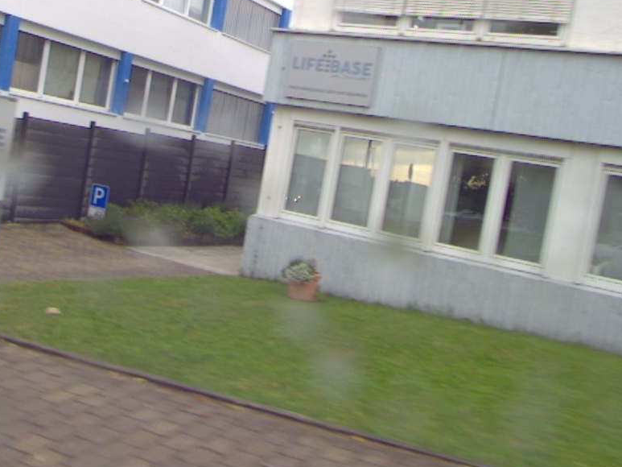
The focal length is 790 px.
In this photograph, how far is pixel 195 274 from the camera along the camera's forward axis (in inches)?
498

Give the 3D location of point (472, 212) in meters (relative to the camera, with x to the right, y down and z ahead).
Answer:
(4.11, -0.53, 21.52)

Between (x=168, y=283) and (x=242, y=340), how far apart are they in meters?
3.42

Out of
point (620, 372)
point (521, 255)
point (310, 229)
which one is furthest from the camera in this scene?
point (310, 229)

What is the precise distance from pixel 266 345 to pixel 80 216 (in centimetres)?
860

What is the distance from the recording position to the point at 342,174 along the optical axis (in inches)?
520

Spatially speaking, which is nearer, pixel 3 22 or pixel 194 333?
pixel 194 333

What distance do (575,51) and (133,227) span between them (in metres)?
7.85

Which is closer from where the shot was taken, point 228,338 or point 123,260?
point 228,338

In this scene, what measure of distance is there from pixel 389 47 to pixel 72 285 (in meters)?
6.09

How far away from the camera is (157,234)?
15395 mm

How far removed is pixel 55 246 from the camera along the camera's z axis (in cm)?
1259

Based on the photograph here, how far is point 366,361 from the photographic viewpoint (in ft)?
25.2

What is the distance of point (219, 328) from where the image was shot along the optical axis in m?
8.07

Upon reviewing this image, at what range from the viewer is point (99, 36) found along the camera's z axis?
66.3 ft

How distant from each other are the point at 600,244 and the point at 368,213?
334 cm

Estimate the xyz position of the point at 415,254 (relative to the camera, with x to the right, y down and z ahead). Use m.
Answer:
(1.53, 0.29, 12.40)

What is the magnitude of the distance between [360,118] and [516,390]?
6.36 meters

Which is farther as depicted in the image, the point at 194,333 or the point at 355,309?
the point at 355,309

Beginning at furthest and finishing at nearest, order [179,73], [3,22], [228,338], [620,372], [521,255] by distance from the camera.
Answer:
1. [179,73]
2. [3,22]
3. [521,255]
4. [620,372]
5. [228,338]

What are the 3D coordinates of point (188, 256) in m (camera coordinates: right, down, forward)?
(-2.36, 0.42, 15.09)

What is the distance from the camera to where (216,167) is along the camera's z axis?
63.8ft

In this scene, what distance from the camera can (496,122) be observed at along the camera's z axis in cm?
1180
